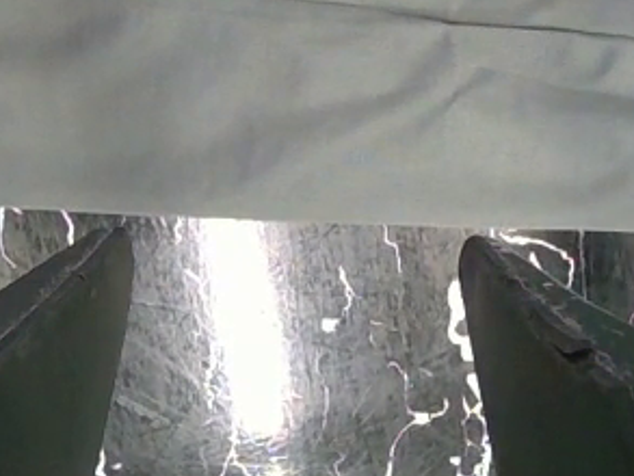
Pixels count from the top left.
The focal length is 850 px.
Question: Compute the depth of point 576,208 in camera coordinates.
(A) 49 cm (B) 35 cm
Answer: B

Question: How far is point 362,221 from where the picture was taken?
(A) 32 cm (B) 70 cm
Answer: A

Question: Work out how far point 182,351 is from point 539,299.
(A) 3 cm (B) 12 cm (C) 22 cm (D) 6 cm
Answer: C

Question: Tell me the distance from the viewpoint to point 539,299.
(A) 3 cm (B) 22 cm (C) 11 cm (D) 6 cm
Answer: C

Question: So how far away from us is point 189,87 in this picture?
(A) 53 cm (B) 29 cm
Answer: B

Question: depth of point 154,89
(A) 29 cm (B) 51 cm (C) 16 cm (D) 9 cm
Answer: A

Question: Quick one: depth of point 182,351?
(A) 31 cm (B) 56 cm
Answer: A

